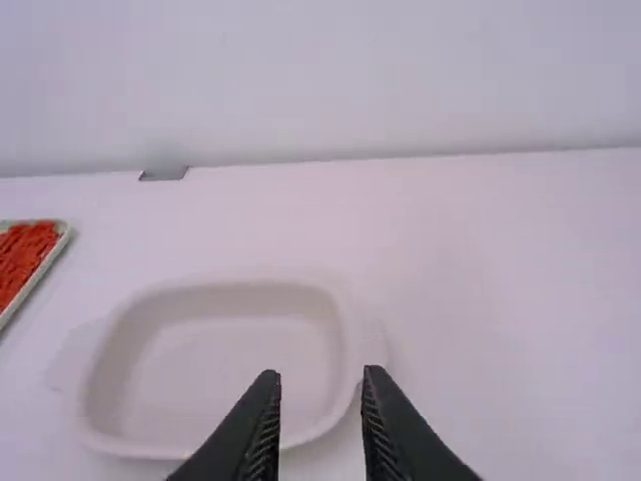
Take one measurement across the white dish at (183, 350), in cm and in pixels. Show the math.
Actual size ≈ 21.5 cm
Edge pixels: (85, 380), (386, 351)
Size in the image = √((386 - 85)² + (380 - 351)²) = 302 px
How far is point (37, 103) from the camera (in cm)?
52.6
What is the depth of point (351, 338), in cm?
28.3
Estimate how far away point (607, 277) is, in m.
0.37
